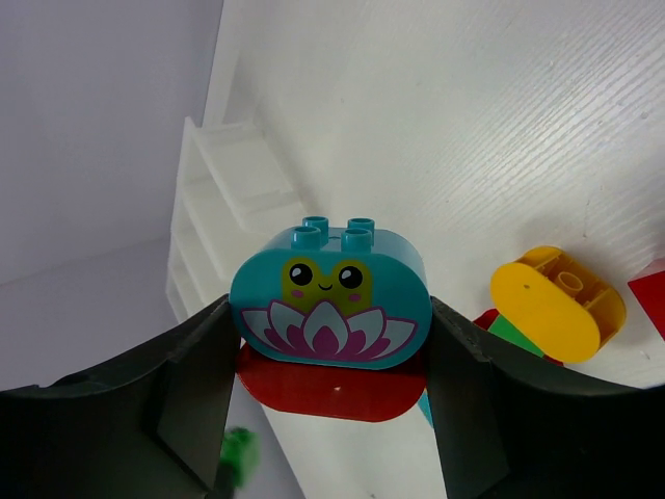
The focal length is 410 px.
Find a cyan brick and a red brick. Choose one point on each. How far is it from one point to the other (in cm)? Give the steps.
Cyan brick: at (330, 296), depth ≈ 12.1 cm
Red brick: at (333, 387), depth ≈ 13.2 cm
Difference in the image plane ≈ 3.1 cm
Depth difference = 13.2 − 12.1 = 1.1 cm
Straight-line distance = √(difference in the image plane² + depth difference²) = √(3.1² + 1.1²) = 3.3 cm
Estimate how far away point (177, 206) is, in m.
0.550
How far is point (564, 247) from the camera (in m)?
0.226
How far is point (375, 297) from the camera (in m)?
0.119
